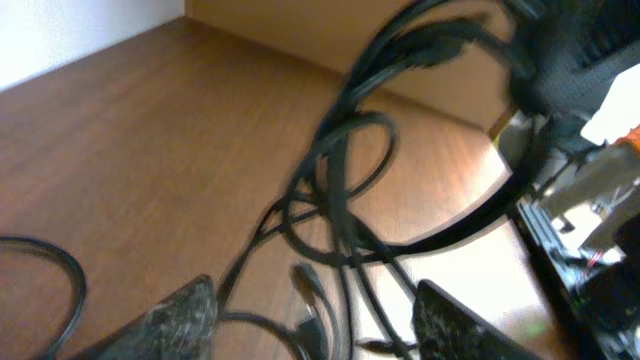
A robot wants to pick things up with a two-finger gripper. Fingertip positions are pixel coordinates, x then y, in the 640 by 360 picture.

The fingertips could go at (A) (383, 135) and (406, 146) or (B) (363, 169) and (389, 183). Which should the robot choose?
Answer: B

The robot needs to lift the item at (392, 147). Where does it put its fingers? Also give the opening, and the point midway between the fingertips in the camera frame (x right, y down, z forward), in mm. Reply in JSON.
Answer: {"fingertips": [[374, 161], [392, 171]], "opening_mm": 33, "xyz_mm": [102, -23, 527]}

